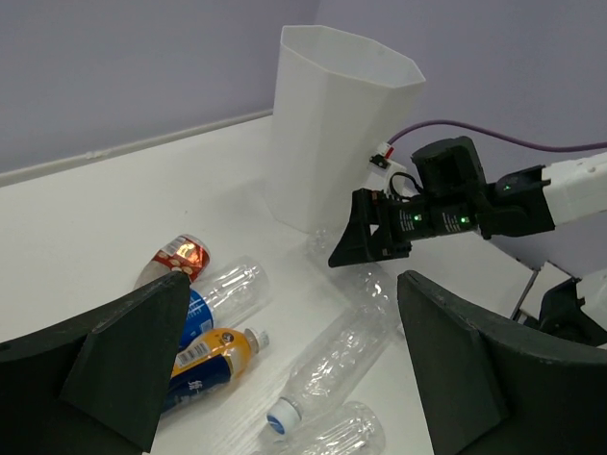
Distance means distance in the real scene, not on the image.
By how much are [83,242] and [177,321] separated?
1.567 ft

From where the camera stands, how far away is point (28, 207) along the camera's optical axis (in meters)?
0.556

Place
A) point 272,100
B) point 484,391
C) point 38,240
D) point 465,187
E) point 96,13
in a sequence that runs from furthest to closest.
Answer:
point 272,100, point 96,13, point 38,240, point 465,187, point 484,391

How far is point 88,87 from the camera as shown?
24.48 inches

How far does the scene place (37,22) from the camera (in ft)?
1.719

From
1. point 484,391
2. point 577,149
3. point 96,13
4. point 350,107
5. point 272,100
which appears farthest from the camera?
point 272,100

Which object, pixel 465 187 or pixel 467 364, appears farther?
pixel 465 187

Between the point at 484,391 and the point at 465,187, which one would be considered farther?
the point at 465,187

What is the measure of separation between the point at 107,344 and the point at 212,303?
16.68 inches

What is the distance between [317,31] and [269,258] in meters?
0.371

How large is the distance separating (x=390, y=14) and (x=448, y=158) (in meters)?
0.517

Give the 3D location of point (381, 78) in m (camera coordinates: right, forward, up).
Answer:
(0.125, 0.603, 0.239)

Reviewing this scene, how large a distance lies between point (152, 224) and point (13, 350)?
1.799ft

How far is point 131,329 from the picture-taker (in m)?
0.100

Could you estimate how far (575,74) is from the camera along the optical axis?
0.621m

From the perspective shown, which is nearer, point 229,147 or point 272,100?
point 229,147

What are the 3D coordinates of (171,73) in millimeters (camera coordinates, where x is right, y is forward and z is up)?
(-252, 723, 294)

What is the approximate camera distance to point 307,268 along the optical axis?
0.598 metres

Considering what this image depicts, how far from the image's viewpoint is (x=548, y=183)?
380mm

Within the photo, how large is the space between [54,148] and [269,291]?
449 mm

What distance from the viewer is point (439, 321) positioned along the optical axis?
10.3 cm

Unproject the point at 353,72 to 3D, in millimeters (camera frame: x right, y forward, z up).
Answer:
(83, 625, 257)

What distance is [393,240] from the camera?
51.0cm
